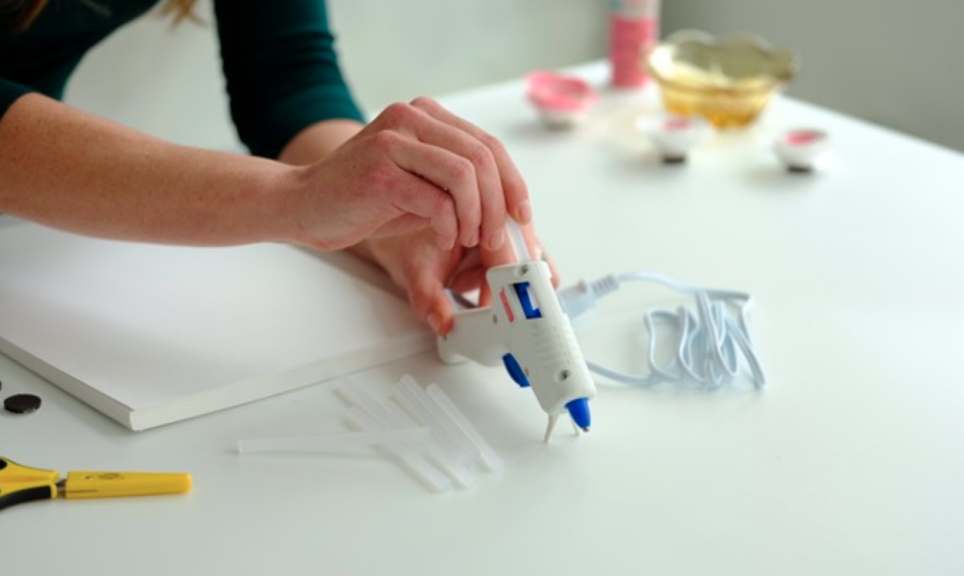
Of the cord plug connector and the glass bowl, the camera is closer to the cord plug connector.
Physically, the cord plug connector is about 5 centimetres in length.
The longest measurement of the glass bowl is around 15 centimetres.
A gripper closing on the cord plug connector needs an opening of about 2 centimetres.
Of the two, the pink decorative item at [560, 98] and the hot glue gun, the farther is the pink decorative item.
